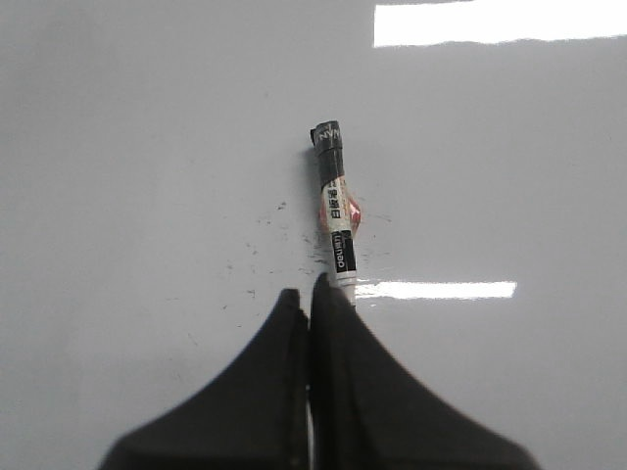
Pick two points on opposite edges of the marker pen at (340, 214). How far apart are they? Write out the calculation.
Actual size ~ 12.4 cm
Opposite edges: (325, 123), (354, 300)
Apparent size = sqrt((354 - 325)**2 + (300 - 123)**2) = 179 px
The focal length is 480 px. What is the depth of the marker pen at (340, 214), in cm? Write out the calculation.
Depth = focal length * actual size / apparent size = 480 * 12.4 / 179 = 33.3 cm
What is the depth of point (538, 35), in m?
0.38
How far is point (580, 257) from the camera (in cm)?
34.5
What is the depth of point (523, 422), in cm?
32.2
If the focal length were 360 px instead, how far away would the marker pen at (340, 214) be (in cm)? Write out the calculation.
Depth = focal length * actual size / apparent size = 360 * 12.4 / 179 = 24.9 cm
